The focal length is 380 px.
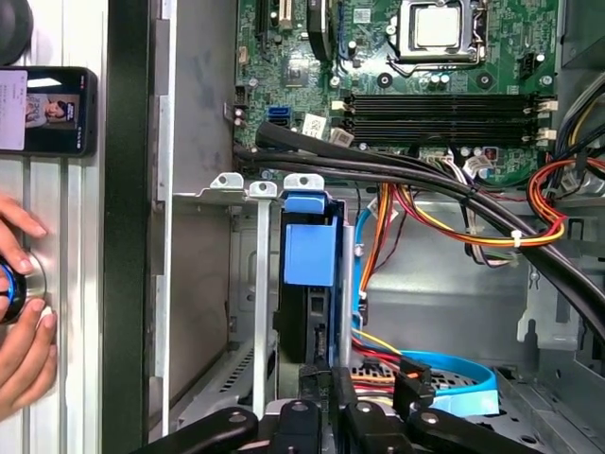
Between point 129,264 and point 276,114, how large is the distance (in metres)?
0.185

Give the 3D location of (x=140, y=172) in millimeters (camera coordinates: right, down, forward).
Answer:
(-67, -25, 155)

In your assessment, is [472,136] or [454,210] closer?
[472,136]

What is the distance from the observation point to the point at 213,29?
0.873 ft

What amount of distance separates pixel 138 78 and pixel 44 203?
0.897ft

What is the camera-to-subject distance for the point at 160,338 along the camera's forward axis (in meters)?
0.162

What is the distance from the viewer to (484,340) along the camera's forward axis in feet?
1.007

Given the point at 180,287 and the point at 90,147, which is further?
the point at 90,147

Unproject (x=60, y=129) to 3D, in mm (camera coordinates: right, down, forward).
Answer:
(-220, -93, 336)

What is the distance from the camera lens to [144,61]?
0.153 meters

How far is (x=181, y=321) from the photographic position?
22.5 cm

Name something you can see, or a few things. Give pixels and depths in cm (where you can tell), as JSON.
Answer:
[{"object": "cables", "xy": [444, 379]}, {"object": "disk", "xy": [307, 253], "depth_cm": 16.3}]

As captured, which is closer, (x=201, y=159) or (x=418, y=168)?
(x=418, y=168)

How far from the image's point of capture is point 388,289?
31.5cm

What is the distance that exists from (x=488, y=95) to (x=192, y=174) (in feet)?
0.748

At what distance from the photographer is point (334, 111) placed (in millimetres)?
286

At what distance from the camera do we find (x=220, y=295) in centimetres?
30.0

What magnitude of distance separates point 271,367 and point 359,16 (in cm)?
27.1
